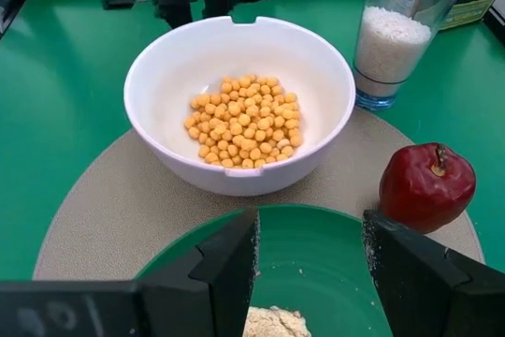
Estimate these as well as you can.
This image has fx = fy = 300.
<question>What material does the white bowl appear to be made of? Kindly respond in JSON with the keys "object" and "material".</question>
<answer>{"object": "white bowl", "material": "plastic"}</answer>
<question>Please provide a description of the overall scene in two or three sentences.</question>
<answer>A white bowl holding many small, round, yellowish-orange pieces rests on a round mat atop a green surface, with a dark red apple to its right and a clear container of white granular material behind it. In the foreground, a green plate holds a pale, crumbly item that is only partly visible. The black jaws of a gripper extend into view from the lower left and lower right.</answer>
<question>What is the full left/right, up/down, forward/back move of the jaws toward the point at column 276, row 322?</question>
<answer>Left 16 mm / down 110 mm / forward 57 mm.</answer>
